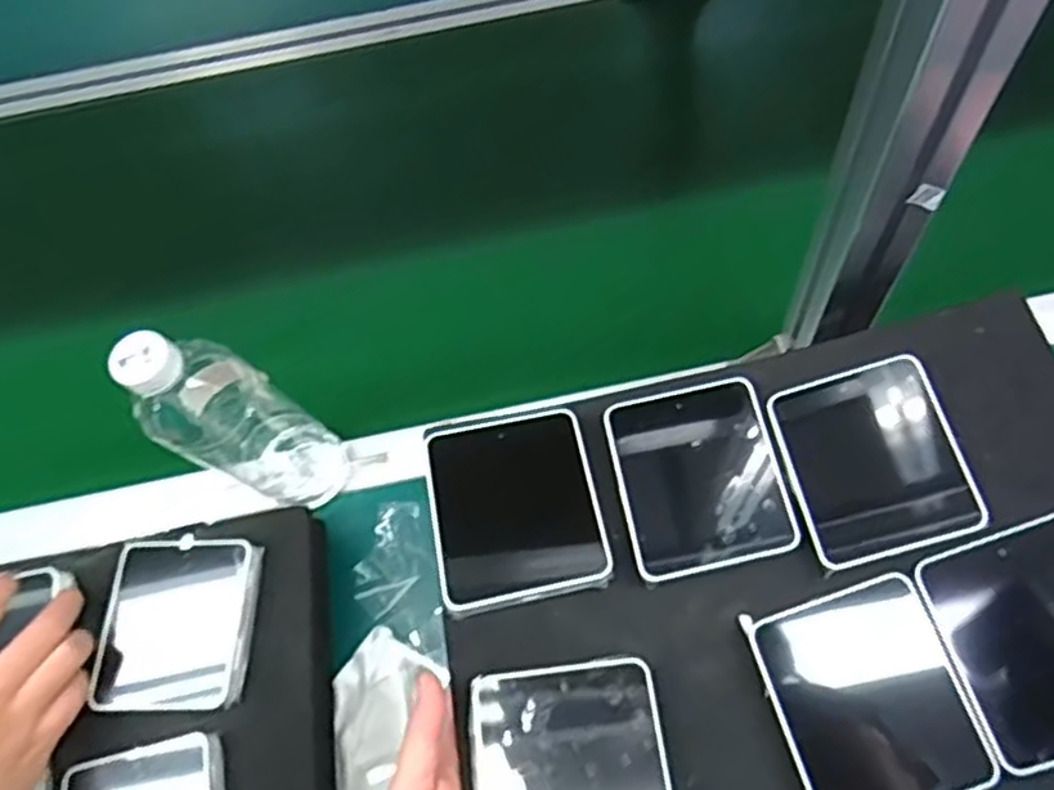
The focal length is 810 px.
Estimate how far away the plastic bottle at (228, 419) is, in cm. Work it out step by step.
Endpoints: (110, 353), (349, 479)
Actual span ≈ 17.5 cm
Span in the image = sqrt((349 - 110)^2 + (479 - 353)^2) = 270 px
Depth = focal length * actual span / span in the image = 810 * 17.5 / 270 = 52.5 cm
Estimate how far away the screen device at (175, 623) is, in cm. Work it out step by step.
Endpoints: (185, 535), (184, 711)
Actual span ≈ 11.0 cm
Span in the image = sqrt((185 - 184)^2 + (711 - 535)^2) = 176 px
Depth = focal length * actual span / span in the image = 810 * 11.0 / 176 = 50.6 cm
